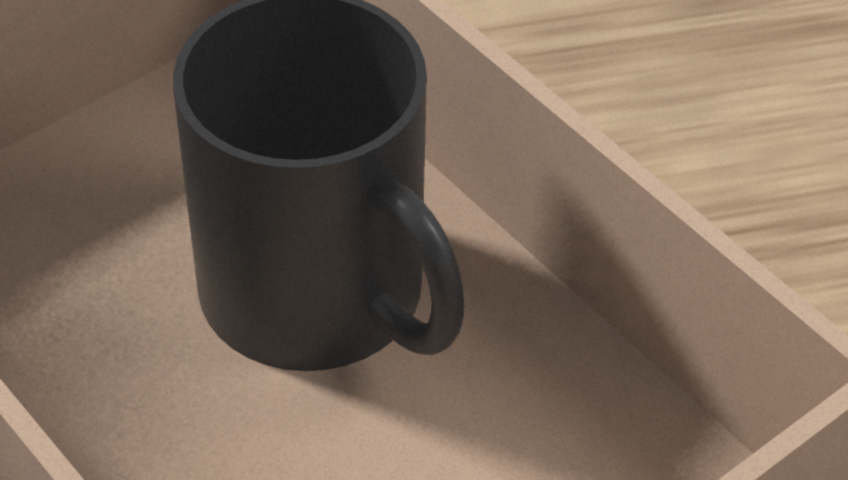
> Estimate the camera's range to the point at (130,129).
67.5 cm
> How far does the camera sit from the mug at (320,222)?
55.1 cm
> What distance is the point at (216,291) from the camera at?
59.4 cm
